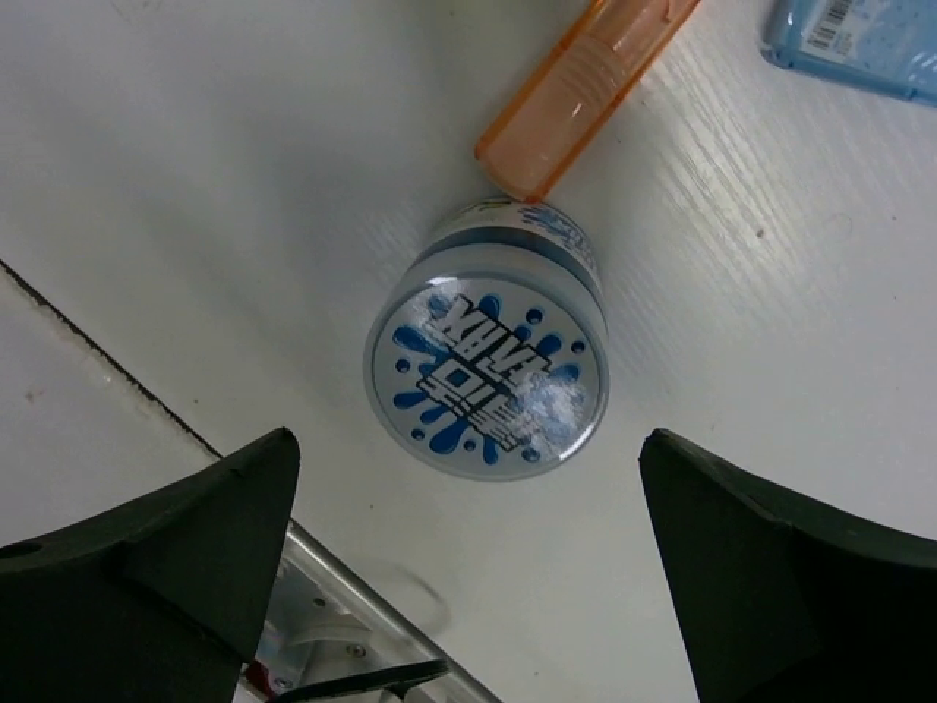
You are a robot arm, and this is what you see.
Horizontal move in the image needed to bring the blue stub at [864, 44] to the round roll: left.
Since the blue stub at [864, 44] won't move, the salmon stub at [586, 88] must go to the right in the image to meet it.
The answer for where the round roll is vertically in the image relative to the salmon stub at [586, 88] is down.
